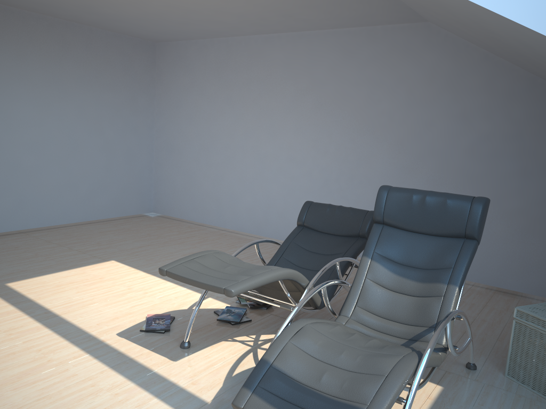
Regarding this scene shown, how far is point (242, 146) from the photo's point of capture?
710cm

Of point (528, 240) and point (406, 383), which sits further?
point (528, 240)

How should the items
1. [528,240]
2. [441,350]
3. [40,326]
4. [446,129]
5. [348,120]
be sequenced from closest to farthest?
[441,350], [40,326], [528,240], [446,129], [348,120]

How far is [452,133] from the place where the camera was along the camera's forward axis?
5362mm

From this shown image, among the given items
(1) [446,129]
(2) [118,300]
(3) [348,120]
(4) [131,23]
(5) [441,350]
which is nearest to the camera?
(5) [441,350]

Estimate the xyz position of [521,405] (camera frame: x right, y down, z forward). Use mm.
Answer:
(1549, 1253, 2951)

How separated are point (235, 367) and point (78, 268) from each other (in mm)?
2670

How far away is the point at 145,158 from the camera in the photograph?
807 centimetres

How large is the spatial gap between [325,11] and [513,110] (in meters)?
2.28

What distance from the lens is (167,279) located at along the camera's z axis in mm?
4905

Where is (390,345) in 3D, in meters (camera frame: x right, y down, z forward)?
(0.62, 0.75, 2.50)

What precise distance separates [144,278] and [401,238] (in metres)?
2.80

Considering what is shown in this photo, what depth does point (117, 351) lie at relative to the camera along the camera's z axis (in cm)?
330

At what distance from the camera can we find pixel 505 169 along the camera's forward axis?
5.09m

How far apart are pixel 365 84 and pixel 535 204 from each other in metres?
2.39

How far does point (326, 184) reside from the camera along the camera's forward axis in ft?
20.8

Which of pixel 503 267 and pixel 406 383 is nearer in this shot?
pixel 406 383

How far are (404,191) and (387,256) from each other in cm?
48

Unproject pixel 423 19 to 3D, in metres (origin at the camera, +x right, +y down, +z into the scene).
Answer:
(1.68, -2.08, 5.30)

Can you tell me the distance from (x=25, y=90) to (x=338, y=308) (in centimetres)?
497

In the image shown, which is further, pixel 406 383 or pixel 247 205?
pixel 247 205

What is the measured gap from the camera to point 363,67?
5896mm

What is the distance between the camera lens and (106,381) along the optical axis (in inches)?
115
